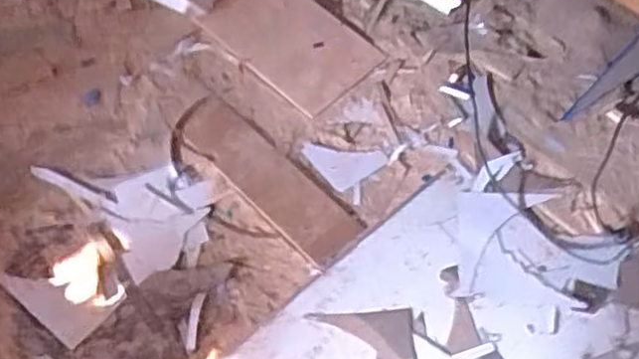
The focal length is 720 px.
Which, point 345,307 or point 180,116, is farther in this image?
point 180,116

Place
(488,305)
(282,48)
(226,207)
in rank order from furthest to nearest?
(282,48) > (226,207) > (488,305)

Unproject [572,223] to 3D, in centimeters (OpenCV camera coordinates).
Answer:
(52.3, 9.0, 146.5)

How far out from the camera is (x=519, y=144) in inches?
61.87

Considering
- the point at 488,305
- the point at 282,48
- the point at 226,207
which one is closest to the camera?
the point at 488,305

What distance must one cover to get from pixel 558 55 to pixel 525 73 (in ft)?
0.301

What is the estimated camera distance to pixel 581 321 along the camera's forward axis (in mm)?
1360

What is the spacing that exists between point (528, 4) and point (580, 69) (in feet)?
0.732

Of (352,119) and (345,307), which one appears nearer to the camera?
(345,307)

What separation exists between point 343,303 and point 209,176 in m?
0.428

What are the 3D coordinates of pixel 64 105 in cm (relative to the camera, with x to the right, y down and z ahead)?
(-61.1, -17.6, 173.0)

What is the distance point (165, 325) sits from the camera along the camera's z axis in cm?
144.0

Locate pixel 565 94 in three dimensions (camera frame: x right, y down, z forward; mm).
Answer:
(563, -193, 1615)

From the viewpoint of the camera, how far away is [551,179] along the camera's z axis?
1.520m

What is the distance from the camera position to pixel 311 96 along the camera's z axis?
1.734m

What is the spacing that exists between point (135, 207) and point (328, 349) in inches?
20.91

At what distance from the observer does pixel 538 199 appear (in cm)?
150.8

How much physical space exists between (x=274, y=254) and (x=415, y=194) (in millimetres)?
328

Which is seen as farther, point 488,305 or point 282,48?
point 282,48

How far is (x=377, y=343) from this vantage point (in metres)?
1.372

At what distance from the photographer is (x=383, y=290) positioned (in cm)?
142.8

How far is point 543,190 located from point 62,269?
1.021 metres

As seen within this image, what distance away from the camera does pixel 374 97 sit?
167.8cm
